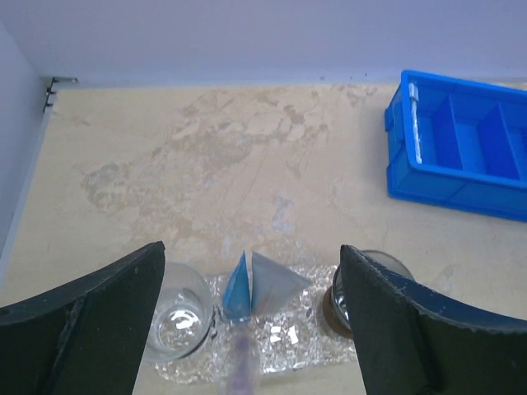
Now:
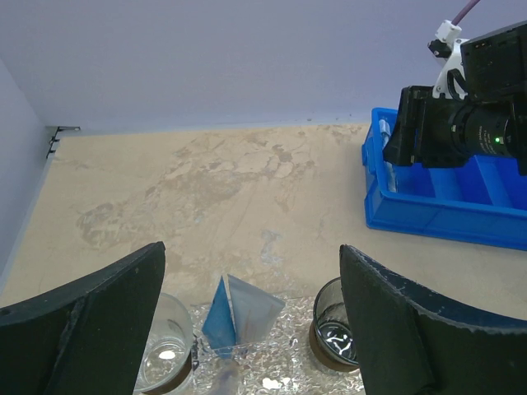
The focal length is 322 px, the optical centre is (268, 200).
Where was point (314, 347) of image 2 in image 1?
[326, 315]
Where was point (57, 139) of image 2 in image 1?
[53, 91]
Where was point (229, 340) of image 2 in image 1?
[246, 310]
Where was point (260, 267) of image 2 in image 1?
[272, 235]
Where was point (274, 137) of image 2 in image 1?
[286, 97]
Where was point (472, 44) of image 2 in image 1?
out of view
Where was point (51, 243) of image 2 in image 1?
[56, 205]
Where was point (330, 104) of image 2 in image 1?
[346, 61]
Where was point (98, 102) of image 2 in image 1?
[96, 51]
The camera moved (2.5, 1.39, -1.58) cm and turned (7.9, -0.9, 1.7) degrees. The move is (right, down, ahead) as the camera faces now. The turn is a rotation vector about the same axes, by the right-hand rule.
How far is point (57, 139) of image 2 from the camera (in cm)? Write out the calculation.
Match in image 1: (53, 91)
Lens distortion: small
With the camera's turn undone = (53, 91) rotated by (-7.9, 0.9, -1.7) degrees = (65, 145)
Parallax in x = 65 - 57 = 8 px, too small to triangulate
Depth ≈ 59.0 cm
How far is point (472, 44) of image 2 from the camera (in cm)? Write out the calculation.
Match in image 1: out of view, so can't triangulate
Depth ≈ 28.9 cm
